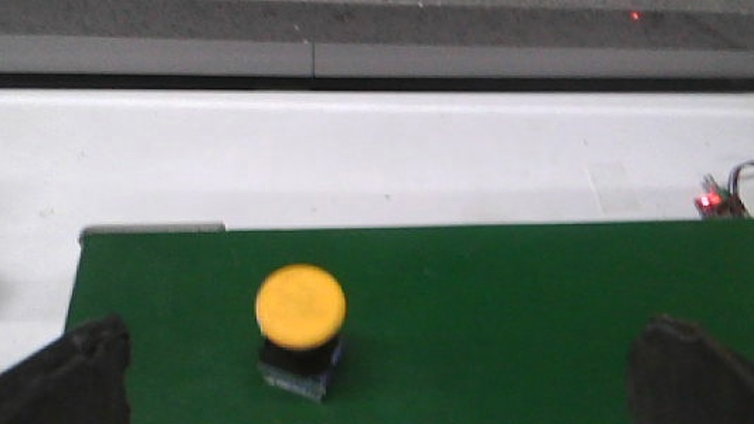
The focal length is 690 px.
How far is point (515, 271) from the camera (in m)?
0.397
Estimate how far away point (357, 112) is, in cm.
54.4
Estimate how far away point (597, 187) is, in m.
0.520
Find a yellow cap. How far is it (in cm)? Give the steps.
Location: (301, 302)
Endpoints: (255, 307), (345, 307)
Span in the image = 345 - 255 = 90 px
Real span ≈ 3.9 cm
Distance = focal length × real span / span in the image = 690 × 3.9 / 90 = 29.9 cm
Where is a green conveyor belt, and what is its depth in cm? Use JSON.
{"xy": [489, 333], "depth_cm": 37.4}
